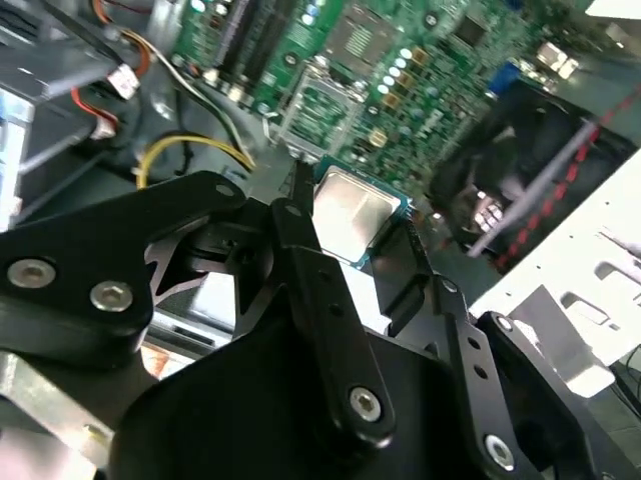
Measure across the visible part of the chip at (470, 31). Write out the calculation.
True span: about 2.0 cm
Edge pixels: (459, 24), (481, 39)
Apparent span = sqrt((481 - 459)^2 + (39 - 24)^2) = 27 px
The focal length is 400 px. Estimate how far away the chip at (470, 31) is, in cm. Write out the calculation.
Distance = focal length * true span / apparent span = 400 * 2.0 / 27 = 29.6 cm
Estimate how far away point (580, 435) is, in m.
0.09
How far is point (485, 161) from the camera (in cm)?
25.1
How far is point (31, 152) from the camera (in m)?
0.22
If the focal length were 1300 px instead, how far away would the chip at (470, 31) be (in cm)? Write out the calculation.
Distance = focal length * true span / apparent span = 1300 * 2.0 / 27 = 96.3 cm
